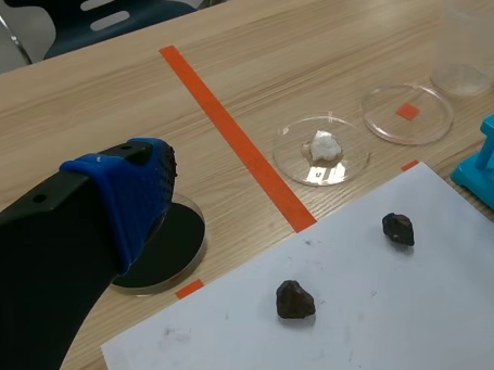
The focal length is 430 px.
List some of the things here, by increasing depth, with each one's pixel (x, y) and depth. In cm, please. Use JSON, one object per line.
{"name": "dark rock", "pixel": [292, 302], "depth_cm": 28.7}
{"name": "dark rock", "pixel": [398, 228], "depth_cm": 32.5}
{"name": "white rock", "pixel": [324, 147], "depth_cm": 39.2}
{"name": "clear glass dish", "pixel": [290, 153], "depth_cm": 40.6}
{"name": "clear glass dish", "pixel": [405, 113], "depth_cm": 44.2}

